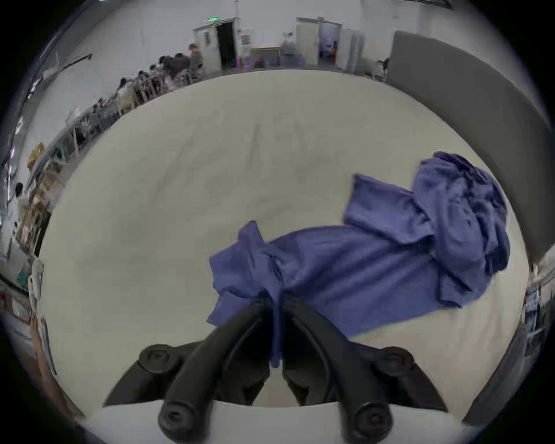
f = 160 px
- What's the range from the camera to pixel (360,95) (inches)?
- Around 16.4 inches
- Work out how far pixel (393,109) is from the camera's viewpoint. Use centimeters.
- Around 37.7 centimeters
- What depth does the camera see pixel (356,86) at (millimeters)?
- Around 474 millimeters
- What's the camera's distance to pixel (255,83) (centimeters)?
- Around 51.4 centimeters
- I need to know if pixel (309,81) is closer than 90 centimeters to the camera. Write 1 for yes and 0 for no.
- 1
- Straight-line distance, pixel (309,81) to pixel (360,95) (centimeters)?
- Around 21.2 centimeters
